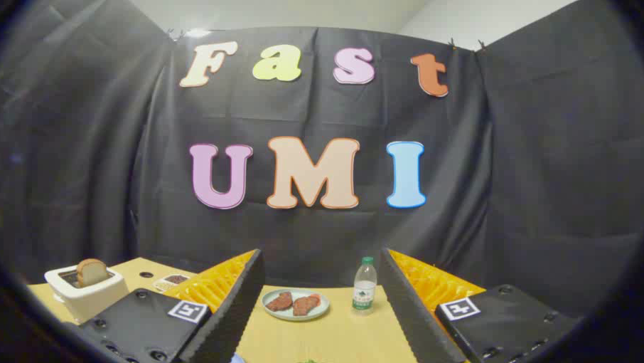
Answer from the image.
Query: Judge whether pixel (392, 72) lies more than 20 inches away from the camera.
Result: Yes.
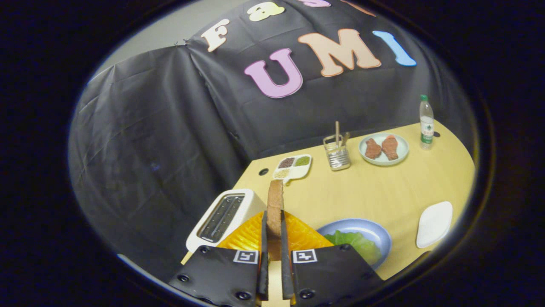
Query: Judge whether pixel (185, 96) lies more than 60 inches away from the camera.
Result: No.
